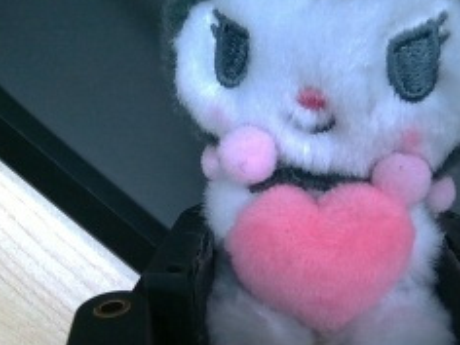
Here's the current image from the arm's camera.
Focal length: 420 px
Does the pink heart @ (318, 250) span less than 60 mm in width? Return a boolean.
true
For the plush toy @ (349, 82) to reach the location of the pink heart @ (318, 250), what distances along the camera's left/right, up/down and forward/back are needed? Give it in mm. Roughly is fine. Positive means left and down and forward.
[+5, +24, -1]
